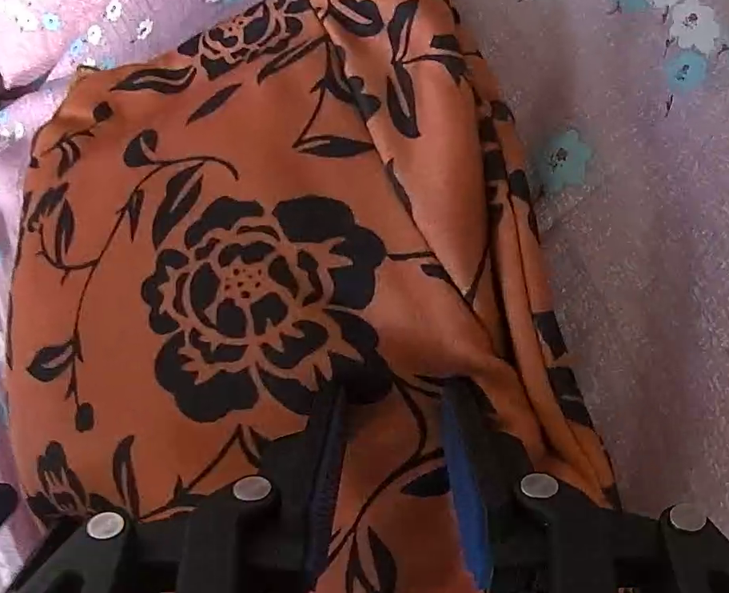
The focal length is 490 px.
Measured from the camera, the spot at [616, 364] is 0.123 m away.
Measured from the camera, the spot at [242, 253] is 0.136 m away.
Measured from the camera, the spot at [241, 232] is 0.138 m away.
Measured from the camera, the spot at [501, 589] is 0.068 m away.
Measured from the camera, the spot at [555, 56] is 0.156 m away.
